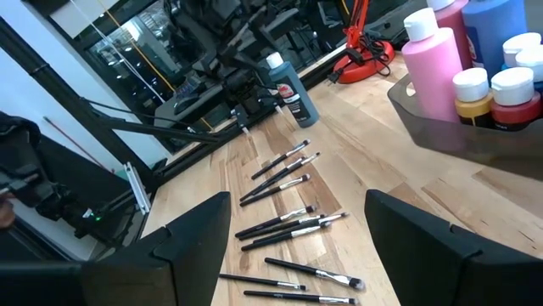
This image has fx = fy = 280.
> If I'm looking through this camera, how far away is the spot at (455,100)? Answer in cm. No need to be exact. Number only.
28
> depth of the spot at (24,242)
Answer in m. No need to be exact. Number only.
2.12
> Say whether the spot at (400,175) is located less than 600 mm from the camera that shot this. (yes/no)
yes
